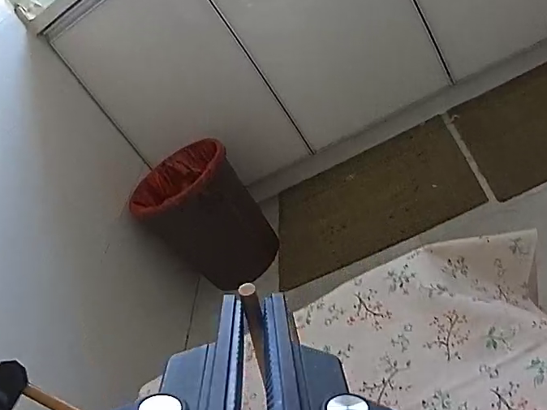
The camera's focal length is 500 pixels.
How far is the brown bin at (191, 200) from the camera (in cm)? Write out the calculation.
True size ≈ 21.8 cm
Edge pixels: (168, 244), (250, 195)
Size in pixels = √((250 - 168)² + (244 - 195)²) = 96 px
Distance from the camera = focal length × true size / size in pixels = 500 × 21.8 / 96 = 113.5 cm
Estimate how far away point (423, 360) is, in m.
0.481
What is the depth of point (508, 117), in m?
1.074
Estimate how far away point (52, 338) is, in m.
0.804
